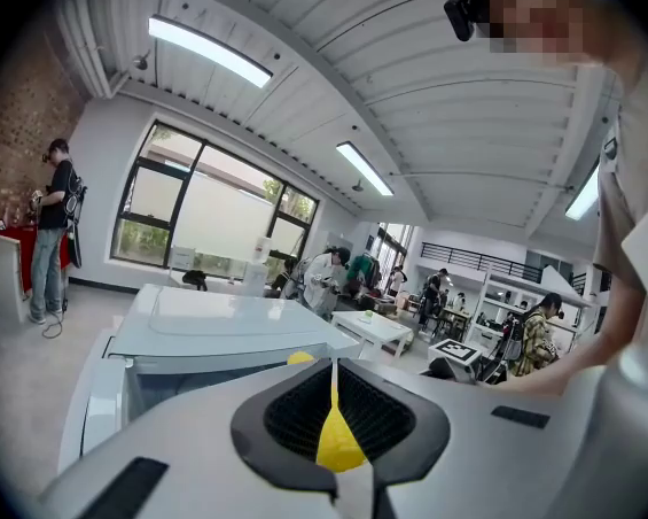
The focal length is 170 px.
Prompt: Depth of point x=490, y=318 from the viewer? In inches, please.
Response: 80.2 in

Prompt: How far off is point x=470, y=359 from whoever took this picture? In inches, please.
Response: 6.5 in

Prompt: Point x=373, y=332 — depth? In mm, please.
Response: 1384 mm

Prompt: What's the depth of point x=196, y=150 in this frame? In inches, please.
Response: 92.5 in

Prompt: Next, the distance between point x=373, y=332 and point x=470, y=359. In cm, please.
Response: 133.8 cm

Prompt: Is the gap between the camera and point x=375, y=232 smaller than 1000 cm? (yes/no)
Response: Yes

